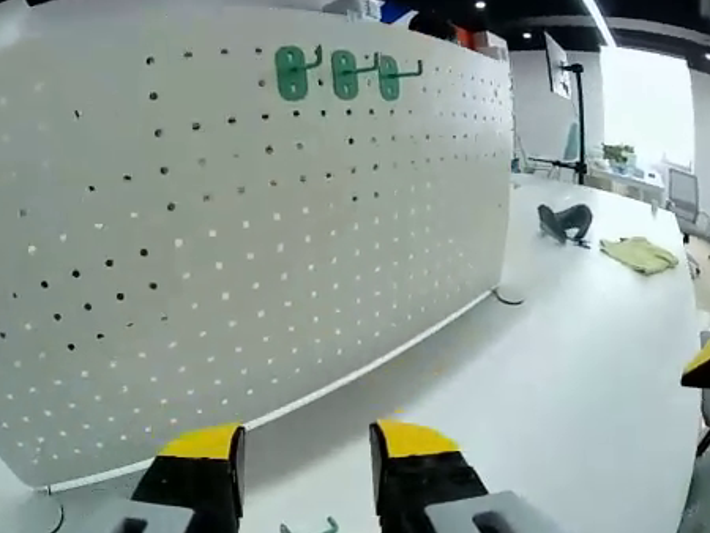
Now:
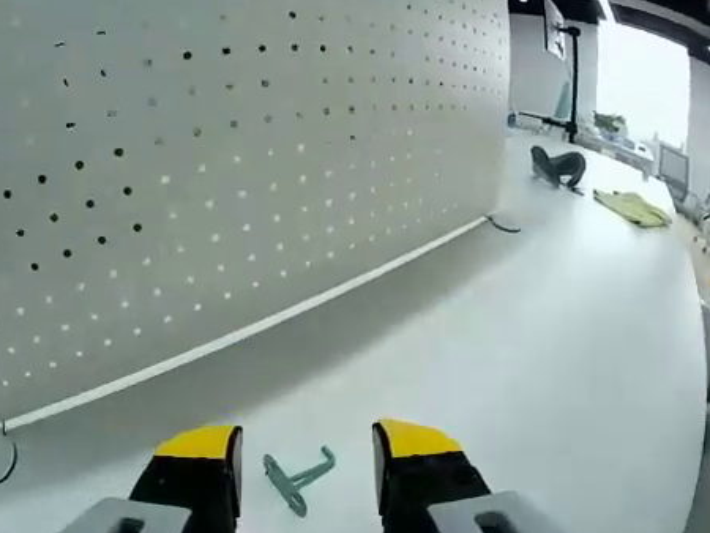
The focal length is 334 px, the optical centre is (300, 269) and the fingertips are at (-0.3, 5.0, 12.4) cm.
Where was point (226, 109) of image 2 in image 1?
[240, 214]
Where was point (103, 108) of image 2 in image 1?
[126, 212]
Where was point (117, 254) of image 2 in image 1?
[146, 338]
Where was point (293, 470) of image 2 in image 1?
out of view
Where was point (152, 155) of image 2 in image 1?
[174, 255]
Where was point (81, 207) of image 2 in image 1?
[112, 299]
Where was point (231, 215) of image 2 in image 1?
[247, 305]
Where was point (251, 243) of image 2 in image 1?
[267, 329]
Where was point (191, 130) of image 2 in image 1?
[209, 232]
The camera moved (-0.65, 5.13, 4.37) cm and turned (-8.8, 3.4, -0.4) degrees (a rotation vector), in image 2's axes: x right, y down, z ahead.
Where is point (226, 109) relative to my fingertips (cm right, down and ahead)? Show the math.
Match in image 1: (240, 214)
Lens distortion: too large to triangulate
Estimated depth ~ 19.7 cm
Right of the camera ~ -4.9 cm
Down from the camera ~ -10.5 cm
Offset = (right, down, depth) - fingertips = (-4.9, -10.5, 19.7) - (-0.3, 5.0, 12.4) = (-4.6, -15.5, 7.3) cm
Would closing now pinch that exact spot? no
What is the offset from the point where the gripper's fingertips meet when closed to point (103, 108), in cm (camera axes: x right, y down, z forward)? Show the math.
Match in image 1: (126, 212)
Lens distortion: too large to triangulate
Estimated depth ~ 15.3 cm
Right of the camera ~ -11.5 cm
Down from the camera ~ -9.4 cm
Offset = (right, down, depth) - fingertips = (-11.5, -9.4, 15.3) - (-0.3, 5.0, 12.4) = (-11.2, -14.4, 2.9) cm
Would closing now pinch that exact spot? no
